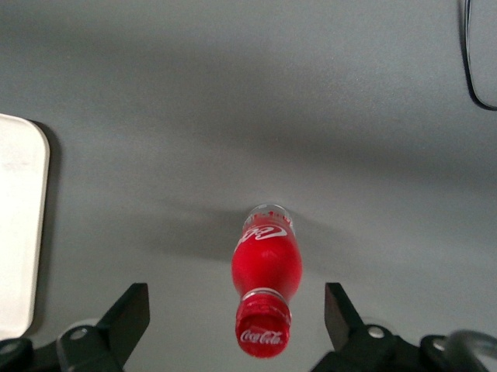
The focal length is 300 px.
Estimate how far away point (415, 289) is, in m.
0.321
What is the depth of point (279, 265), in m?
0.183
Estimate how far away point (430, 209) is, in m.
0.308
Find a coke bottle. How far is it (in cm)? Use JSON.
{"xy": [266, 294], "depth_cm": 15.0}
